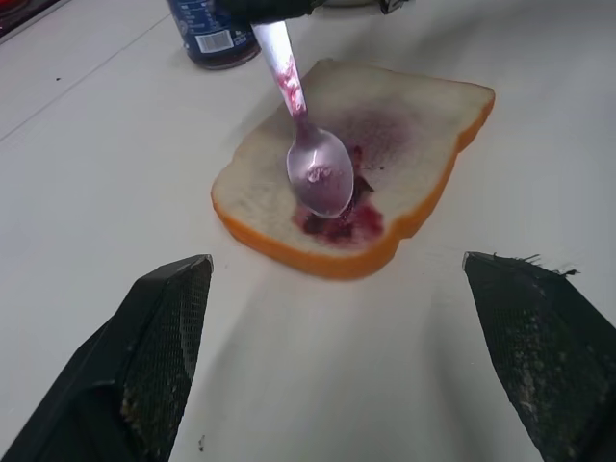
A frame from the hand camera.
Query: In this picture, how far from the camera is the point at 418,242?
Options: 13.3 inches | 27.6 inches | 6.4 inches | 57.4 inches
Result: 6.4 inches
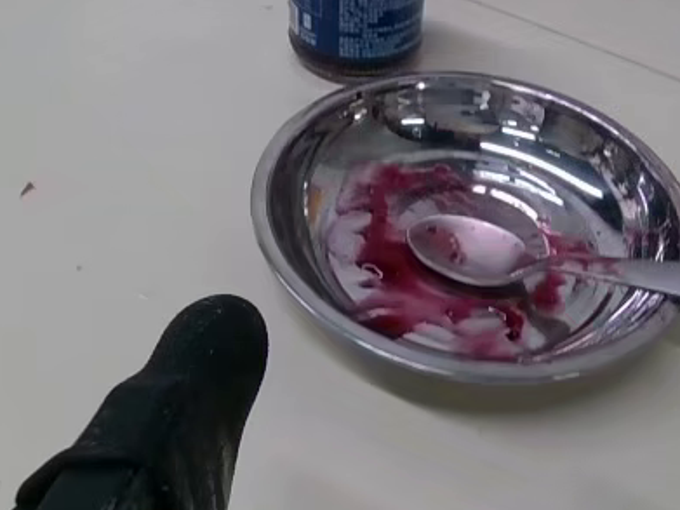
Query: In this picture, how far from the camera is the point at 58,493?
Options: 2.6 inches | 1.7 inches
Result: 2.6 inches
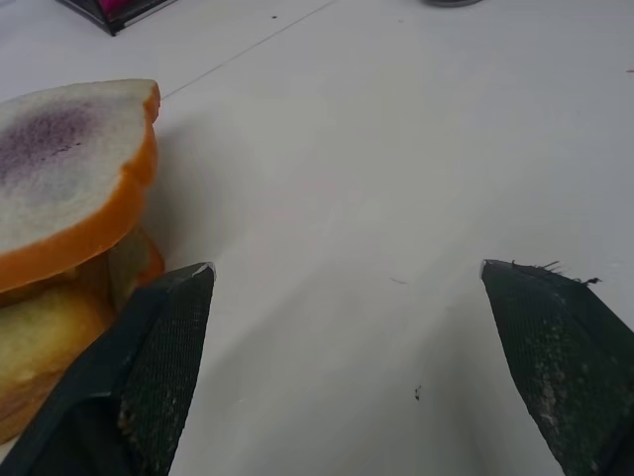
Query: In this picture, how far from the camera is the point at 374,375?
Options: 11.2 inches | 5.6 inches
Result: 5.6 inches
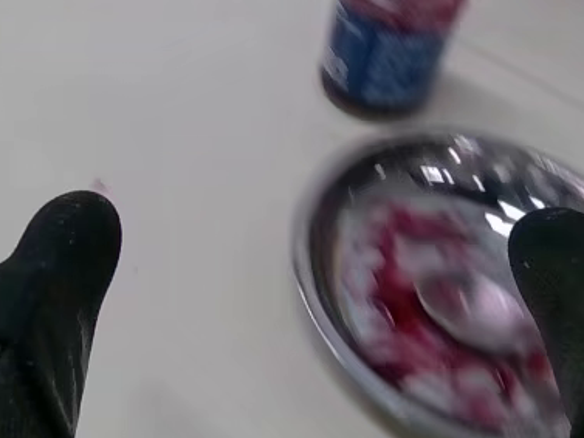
Query: In this picture, how far from the camera is the point at 85,178?
Options: 16.7 inches | 9.8 inches
Result: 9.8 inches
